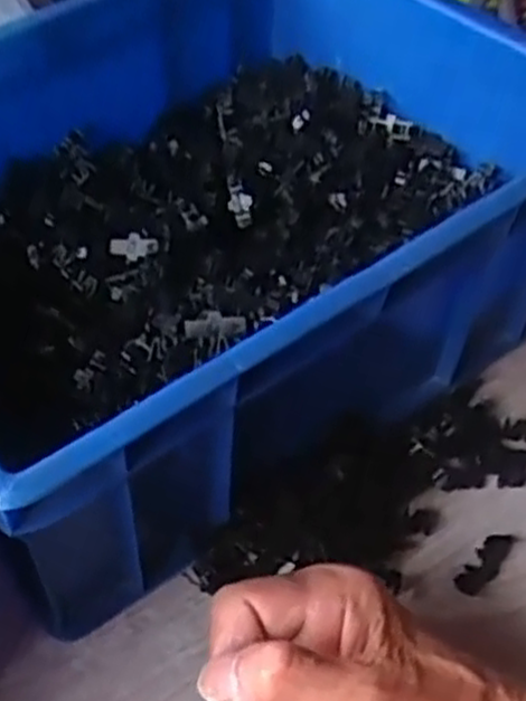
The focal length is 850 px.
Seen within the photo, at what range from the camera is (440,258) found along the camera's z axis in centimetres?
35.5

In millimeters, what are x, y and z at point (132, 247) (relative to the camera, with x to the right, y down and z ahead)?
(-69, -52, 454)

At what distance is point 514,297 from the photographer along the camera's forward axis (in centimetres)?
44.5

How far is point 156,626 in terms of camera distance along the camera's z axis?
14.35 inches

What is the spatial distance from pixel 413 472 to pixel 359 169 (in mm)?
178

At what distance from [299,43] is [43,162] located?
0.575 feet

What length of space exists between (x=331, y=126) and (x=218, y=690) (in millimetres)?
343

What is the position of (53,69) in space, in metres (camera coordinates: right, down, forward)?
(-0.114, -0.148, 0.478)

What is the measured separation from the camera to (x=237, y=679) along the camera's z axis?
261mm

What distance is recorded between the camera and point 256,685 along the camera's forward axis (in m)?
0.26

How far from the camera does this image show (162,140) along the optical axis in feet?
1.75

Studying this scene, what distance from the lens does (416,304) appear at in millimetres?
386

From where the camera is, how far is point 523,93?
1.509ft

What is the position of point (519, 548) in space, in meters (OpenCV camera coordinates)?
(0.117, 0.092, 0.397)

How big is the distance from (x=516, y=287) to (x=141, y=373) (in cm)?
19.4

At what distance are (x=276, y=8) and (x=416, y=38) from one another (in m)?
0.10

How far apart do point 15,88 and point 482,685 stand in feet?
1.22

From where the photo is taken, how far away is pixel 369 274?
33.5 cm
